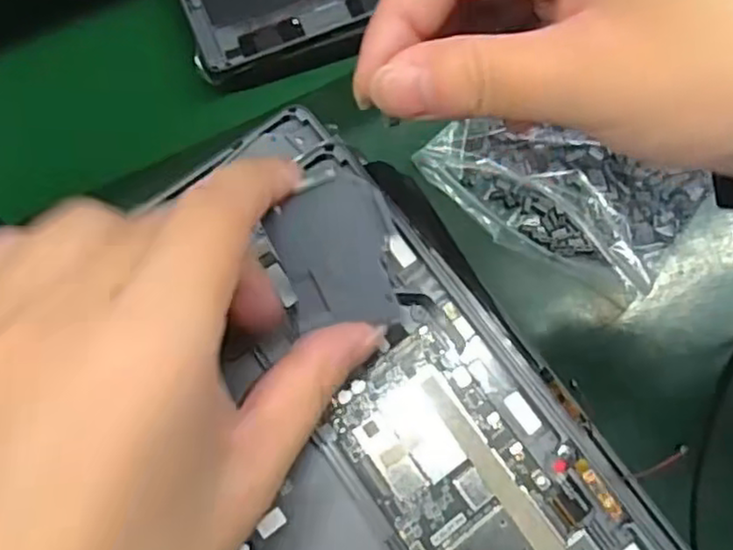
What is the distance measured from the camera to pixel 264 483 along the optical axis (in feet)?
0.555

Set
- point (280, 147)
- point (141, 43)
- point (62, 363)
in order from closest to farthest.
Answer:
1. point (62, 363)
2. point (280, 147)
3. point (141, 43)

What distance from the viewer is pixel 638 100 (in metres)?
0.150

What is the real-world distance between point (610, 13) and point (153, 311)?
0.391 feet

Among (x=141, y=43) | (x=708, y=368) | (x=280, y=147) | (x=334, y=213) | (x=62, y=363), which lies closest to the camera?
(x=62, y=363)

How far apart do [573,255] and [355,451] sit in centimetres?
22.0

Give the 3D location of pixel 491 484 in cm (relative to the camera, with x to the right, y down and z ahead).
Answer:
(3.8, 6.2, 20.7)

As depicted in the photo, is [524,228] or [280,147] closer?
[280,147]

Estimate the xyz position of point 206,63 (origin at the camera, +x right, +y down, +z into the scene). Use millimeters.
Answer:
(-97, -130, 420)

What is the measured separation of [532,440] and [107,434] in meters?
0.126

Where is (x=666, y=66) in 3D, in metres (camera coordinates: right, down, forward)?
(0.067, -0.046, 0.145)

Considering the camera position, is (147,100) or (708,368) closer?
(708,368)

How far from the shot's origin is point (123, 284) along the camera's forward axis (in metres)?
0.149

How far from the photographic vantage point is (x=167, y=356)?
14.4 cm

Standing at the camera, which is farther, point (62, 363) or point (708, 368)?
point (708, 368)

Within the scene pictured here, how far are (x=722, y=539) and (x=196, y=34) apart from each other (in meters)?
0.411

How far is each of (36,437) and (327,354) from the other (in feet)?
0.237

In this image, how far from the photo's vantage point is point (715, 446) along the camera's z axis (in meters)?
0.360

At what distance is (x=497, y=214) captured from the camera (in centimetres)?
40.1

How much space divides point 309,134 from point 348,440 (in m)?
0.125

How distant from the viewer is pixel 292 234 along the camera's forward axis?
192 mm

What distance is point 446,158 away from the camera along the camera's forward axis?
1.331 feet

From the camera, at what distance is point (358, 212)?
0.193 metres
